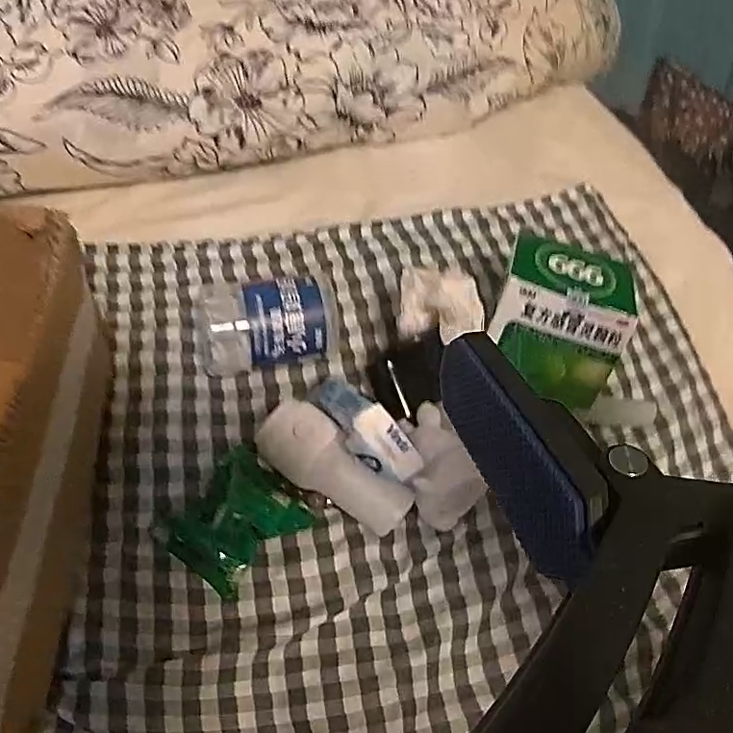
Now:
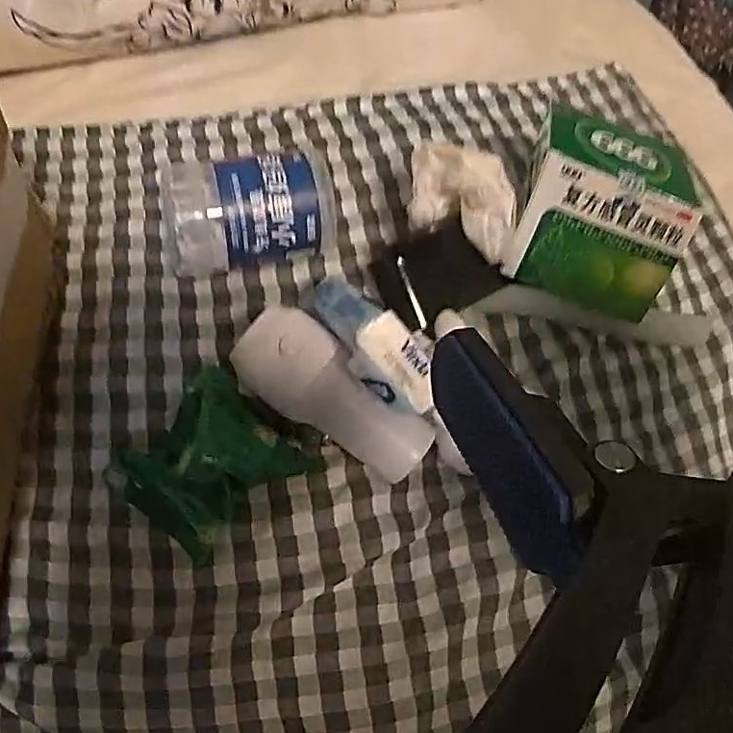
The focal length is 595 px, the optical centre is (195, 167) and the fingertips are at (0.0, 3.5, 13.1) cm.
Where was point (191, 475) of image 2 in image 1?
[224, 527]
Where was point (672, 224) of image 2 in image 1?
[612, 330]
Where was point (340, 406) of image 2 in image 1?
[339, 476]
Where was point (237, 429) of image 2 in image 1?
[258, 494]
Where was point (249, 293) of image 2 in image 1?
[267, 389]
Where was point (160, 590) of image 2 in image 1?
[194, 621]
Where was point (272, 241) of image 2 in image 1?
[287, 348]
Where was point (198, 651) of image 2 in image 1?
[226, 666]
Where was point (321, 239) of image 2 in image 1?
[327, 346]
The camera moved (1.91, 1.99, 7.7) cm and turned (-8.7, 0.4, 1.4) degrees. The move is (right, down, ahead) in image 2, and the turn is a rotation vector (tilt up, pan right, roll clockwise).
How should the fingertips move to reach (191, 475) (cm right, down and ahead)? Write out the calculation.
In image 1: (224, 527)
Lens distortion: too large to triangulate
Estimated depth ≈ 22.7 cm
Right of the camera ≈ -0.2 cm
Down from the camera ≈ 13.0 cm
Offset = (right, down, depth) − fingertips = (-0.2, 13.0, 22.7) − (0.0, 3.5, 13.1) = (-0.2, 9.5, 9.6) cm
If I closed now, would that point be between the fingertips? no
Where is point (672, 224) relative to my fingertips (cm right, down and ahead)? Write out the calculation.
In image 1: (612, 330)
Lens distortion: too large to triangulate
Estimated depth ≈ 21.7 cm
Right of the camera ≈ 23.0 cm
Down from the camera ≈ 2.8 cm
Offset = (right, down, depth) − fingertips = (23.0, 2.8, 21.7) − (0.0, 3.5, 13.1) = (23.0, -0.7, 8.6) cm
If I closed now, would that point be between the fingertips? no
